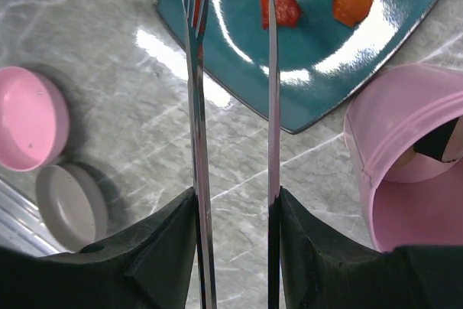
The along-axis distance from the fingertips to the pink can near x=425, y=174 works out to 7.8 cm.
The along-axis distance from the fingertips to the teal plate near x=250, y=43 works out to 15.3 cm.
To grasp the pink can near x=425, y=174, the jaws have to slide right.
